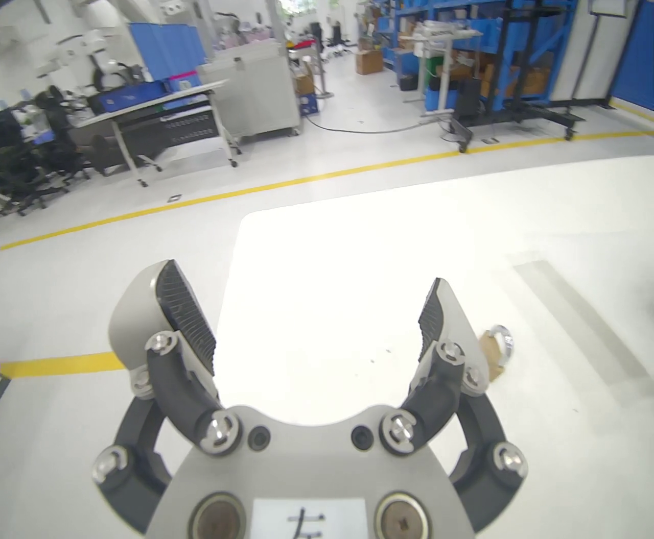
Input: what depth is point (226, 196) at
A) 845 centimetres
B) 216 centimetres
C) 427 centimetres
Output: B)
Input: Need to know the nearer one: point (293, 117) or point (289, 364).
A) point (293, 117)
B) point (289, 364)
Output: B)
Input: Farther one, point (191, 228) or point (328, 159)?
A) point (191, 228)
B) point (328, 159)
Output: B)
